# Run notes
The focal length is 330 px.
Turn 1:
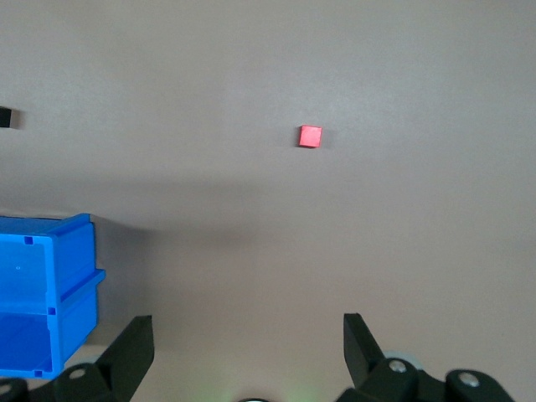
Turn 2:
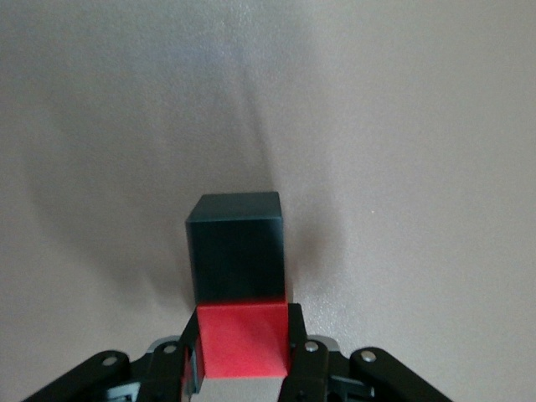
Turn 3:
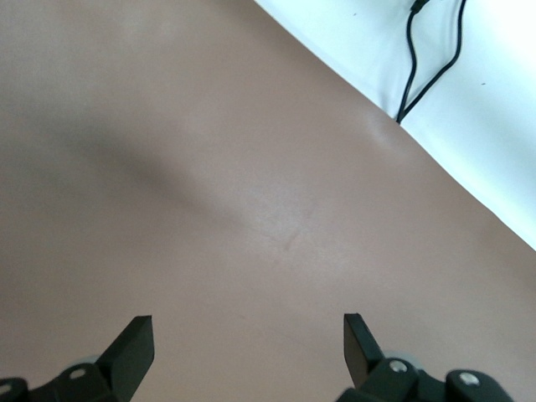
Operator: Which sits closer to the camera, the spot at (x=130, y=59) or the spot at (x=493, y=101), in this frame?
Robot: The spot at (x=130, y=59).
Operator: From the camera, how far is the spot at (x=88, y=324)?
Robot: About 36.5 centimeters.
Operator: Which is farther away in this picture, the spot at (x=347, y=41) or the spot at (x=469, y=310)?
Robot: The spot at (x=469, y=310).
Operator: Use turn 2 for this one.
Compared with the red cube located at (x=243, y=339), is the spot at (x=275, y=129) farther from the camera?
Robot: Yes.
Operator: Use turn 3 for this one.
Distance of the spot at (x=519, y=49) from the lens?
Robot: About 44.3 centimeters.
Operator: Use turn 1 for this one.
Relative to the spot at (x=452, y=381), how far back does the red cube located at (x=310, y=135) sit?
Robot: About 46.9 centimeters.
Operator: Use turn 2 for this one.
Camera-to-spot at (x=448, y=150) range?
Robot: About 15.8 centimeters.
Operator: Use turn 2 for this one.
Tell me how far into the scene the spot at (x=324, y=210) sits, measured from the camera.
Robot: About 15.9 centimeters.
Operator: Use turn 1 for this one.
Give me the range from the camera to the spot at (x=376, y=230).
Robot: About 62.2 centimeters.
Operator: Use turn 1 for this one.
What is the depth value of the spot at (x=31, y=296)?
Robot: About 65.6 centimeters.
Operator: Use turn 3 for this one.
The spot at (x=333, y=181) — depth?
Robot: About 41.3 centimeters.
